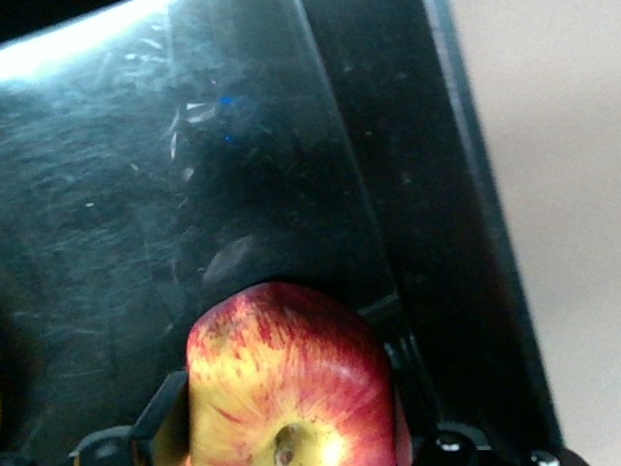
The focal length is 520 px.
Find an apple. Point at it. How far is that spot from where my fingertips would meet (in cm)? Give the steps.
Where the fingertips would meet: at (293, 395), depth ≈ 16.4 cm
Apple: at (293, 397), depth ≈ 13.7 cm
Ahead = object depth - fingertip depth = 13.7 - 16.4 = -2.7 cm
Right of the fingertips ≈ 0.2 cm
Down from the fingertips ≈ -1.0 cm
Total distance = sqrt(ahead^2 + right^2 + down^2) = sqrt((-2.7)^2 + 0.2^2 + (-1.0)^2) = 2.9 cm
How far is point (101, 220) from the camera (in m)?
0.18
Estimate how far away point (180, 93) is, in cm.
17.5
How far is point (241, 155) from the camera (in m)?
0.18
